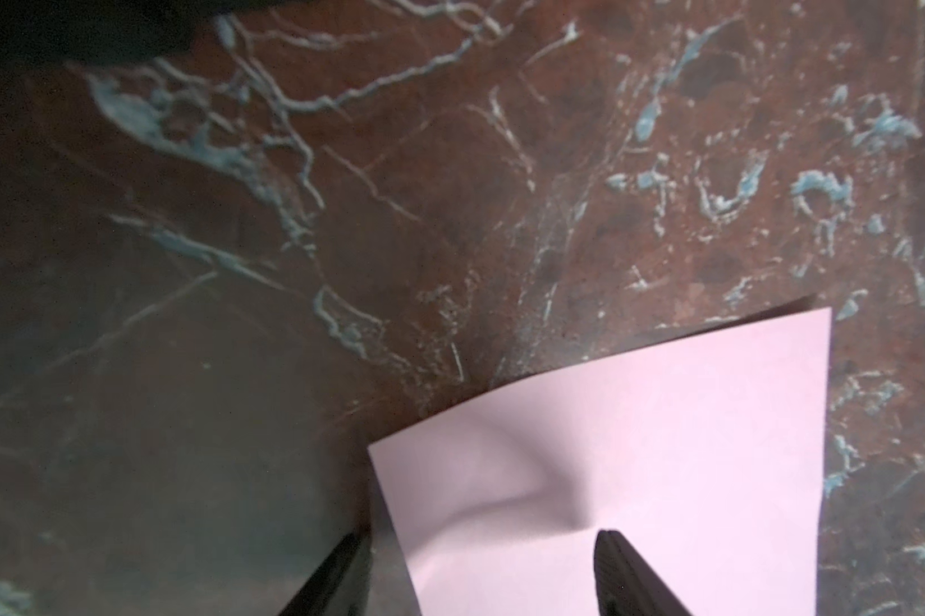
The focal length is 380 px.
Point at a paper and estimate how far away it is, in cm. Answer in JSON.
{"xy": [663, 442], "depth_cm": 10.2}
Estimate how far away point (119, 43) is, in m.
0.070
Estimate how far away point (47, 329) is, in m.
0.079
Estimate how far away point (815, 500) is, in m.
0.113
